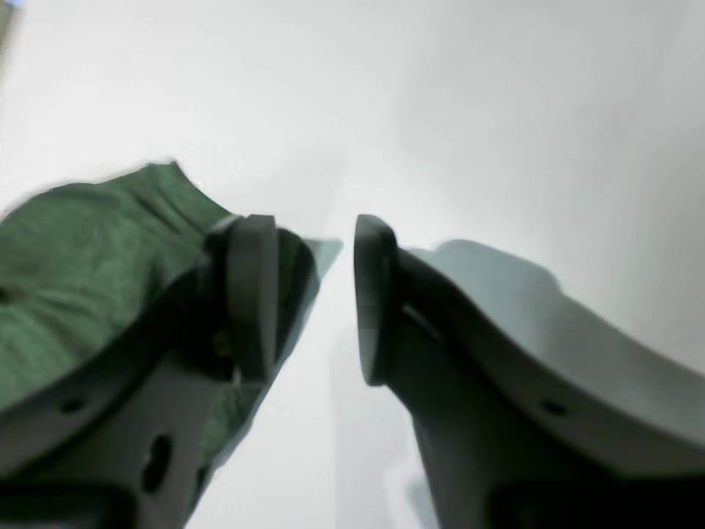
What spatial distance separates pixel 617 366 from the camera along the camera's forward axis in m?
0.132

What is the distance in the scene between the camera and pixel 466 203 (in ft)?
0.555

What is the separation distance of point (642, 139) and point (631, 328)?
6.2cm

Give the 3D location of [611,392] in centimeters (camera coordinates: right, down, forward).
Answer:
(8.2, 4.1, 13.2)

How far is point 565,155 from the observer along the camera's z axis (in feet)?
0.495

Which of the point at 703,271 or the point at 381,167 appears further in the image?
the point at 381,167

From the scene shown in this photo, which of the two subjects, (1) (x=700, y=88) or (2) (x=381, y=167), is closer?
(1) (x=700, y=88)

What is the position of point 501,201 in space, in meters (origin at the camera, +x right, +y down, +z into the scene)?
(0.058, -0.025, 0.162)

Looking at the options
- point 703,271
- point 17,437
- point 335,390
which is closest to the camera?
point 17,437

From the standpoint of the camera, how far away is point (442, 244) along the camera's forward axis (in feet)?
0.562

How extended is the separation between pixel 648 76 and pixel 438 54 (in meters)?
0.083

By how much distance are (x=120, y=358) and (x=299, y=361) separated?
133mm

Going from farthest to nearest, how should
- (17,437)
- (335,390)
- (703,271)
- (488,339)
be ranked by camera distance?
(335,390), (703,271), (488,339), (17,437)

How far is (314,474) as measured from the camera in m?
0.180

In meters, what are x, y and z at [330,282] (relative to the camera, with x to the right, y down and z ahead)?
(-0.011, 0.009, 0.195)

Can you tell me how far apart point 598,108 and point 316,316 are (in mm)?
140

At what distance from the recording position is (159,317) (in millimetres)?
78

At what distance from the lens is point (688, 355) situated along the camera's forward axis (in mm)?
124

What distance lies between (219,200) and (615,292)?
0.212 metres

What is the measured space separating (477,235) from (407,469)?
0.316ft

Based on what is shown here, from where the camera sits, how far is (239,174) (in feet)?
0.806

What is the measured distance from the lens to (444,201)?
174 mm
